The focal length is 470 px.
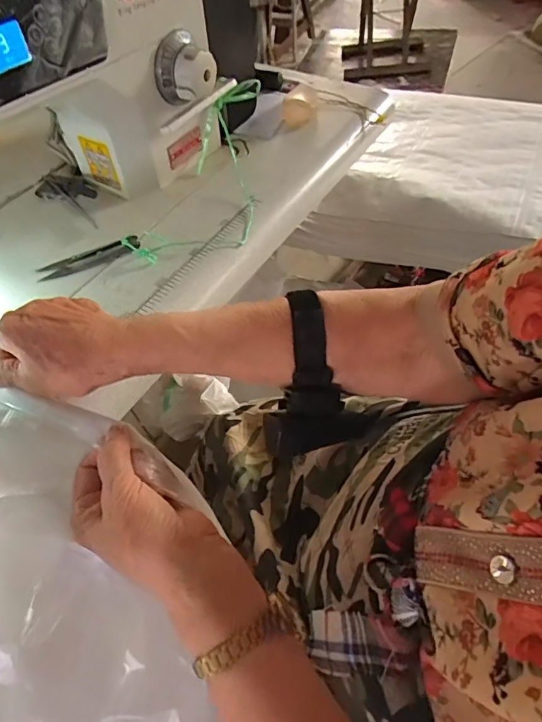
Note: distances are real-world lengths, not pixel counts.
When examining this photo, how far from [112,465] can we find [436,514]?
19.2 cm

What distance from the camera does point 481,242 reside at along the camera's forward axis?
0.681 m

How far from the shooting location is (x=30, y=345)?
30.8 cm

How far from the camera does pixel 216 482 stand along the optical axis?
590mm

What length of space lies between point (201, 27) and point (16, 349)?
1.194 feet

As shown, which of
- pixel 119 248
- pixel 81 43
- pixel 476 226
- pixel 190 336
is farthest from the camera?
pixel 476 226

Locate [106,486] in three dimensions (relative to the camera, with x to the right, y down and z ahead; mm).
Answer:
(-99, 76, 280)

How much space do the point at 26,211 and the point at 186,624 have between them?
1.474 ft

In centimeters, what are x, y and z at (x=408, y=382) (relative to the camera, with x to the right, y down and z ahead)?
(9.6, 1.5, 32.5)

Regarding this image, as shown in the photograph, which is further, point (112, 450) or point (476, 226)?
point (476, 226)

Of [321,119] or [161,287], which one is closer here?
[161,287]

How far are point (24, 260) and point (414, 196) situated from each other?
0.565 m

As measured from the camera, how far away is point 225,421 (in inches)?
23.41

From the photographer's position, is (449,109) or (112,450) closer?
(112,450)

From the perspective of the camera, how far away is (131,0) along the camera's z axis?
38.8 centimetres

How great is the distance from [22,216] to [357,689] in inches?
20.92

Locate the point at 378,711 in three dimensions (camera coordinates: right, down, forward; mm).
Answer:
(73, 239, 318)

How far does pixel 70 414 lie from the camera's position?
0.327 meters

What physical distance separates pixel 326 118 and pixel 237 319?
1.245 ft

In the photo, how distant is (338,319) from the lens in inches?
12.35

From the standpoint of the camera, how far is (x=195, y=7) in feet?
1.442

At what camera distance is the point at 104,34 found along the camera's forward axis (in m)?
0.382

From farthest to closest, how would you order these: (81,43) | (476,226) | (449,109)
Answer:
1. (449,109)
2. (476,226)
3. (81,43)
